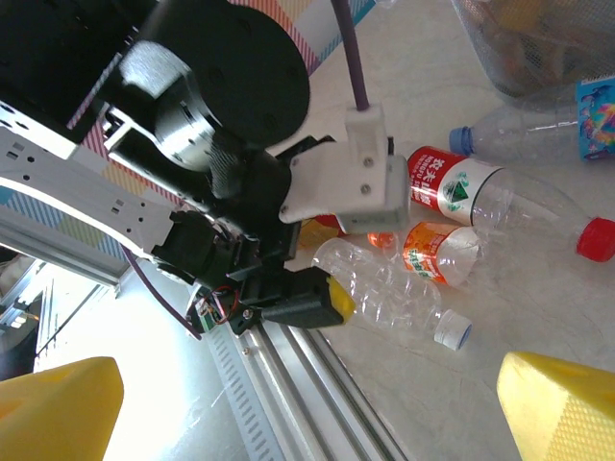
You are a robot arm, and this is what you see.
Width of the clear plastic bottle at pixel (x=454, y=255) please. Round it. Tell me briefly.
Looks like 5 cm.
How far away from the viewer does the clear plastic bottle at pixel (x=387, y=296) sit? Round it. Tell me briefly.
41 cm.
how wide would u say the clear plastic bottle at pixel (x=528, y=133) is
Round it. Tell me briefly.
Maybe 5 cm.
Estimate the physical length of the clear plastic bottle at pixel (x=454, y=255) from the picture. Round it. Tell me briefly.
Probably 12 cm.
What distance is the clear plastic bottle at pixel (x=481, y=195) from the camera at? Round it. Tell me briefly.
33 cm.
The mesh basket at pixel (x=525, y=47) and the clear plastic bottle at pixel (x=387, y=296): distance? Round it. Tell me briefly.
27 cm
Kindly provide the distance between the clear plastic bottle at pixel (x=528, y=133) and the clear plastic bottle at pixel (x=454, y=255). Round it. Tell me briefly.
Roughly 15 cm in a straight line.
